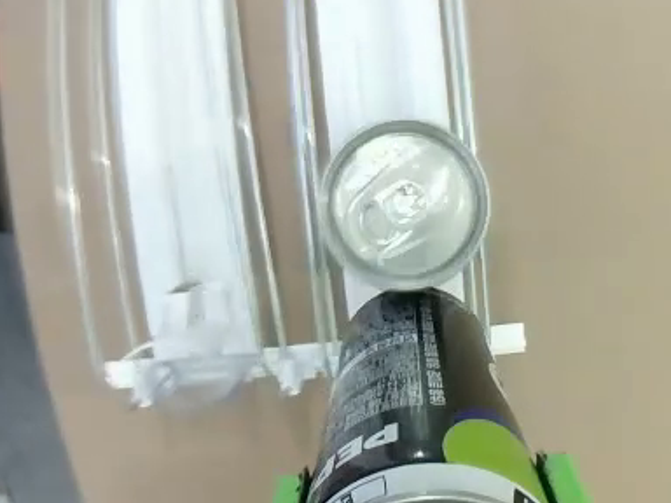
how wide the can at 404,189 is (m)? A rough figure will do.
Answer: 0.05
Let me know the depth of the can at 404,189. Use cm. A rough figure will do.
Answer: 20
